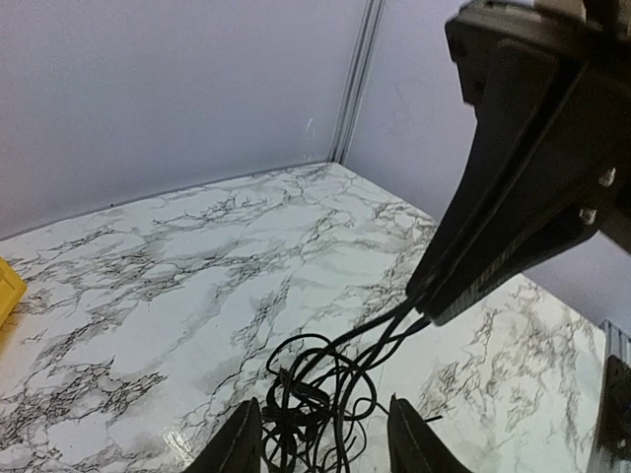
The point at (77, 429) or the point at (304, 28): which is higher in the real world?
The point at (304, 28).
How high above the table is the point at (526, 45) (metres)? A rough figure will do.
0.29 meters.
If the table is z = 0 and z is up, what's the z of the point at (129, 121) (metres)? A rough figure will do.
0.13 meters.
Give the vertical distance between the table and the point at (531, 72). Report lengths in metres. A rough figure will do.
0.28 meters.
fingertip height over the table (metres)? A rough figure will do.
0.18 meters.
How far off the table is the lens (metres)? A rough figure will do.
0.27 meters.
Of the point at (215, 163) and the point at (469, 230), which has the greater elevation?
The point at (469, 230).
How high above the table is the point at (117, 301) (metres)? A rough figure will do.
0.00 meters.
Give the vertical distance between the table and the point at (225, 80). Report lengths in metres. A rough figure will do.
0.18 meters.
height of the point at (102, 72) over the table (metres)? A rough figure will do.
0.21 meters.
